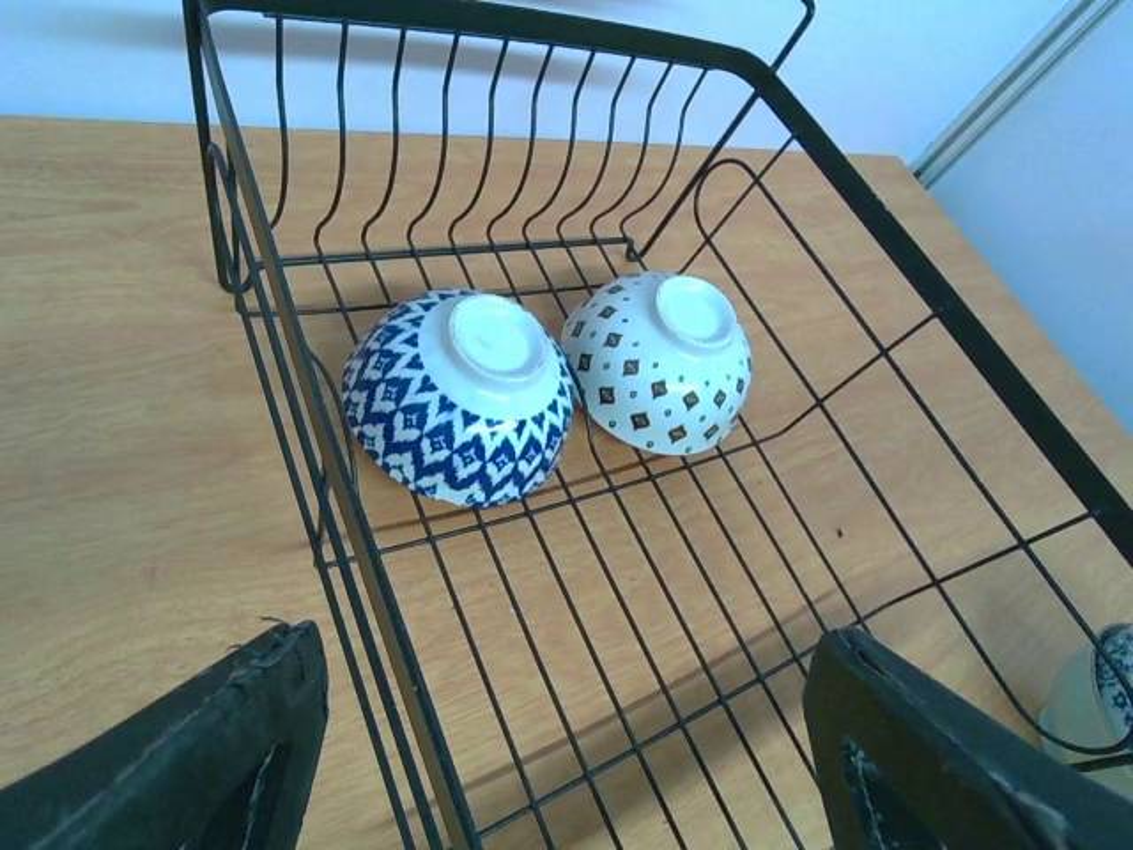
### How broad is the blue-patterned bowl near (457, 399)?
10.6 centimetres.

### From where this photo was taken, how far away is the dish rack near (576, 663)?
32.6 centimetres.

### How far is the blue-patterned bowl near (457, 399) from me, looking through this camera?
29.9 centimetres.

